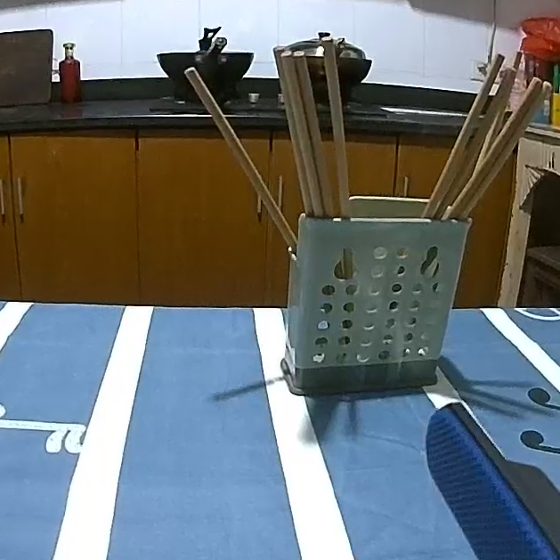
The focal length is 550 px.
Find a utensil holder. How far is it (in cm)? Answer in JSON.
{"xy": [371, 277], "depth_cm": 38.1}
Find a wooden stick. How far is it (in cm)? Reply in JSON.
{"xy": [495, 160], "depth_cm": 33.6}
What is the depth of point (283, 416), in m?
0.385
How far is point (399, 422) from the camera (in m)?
0.372
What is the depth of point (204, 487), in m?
0.310
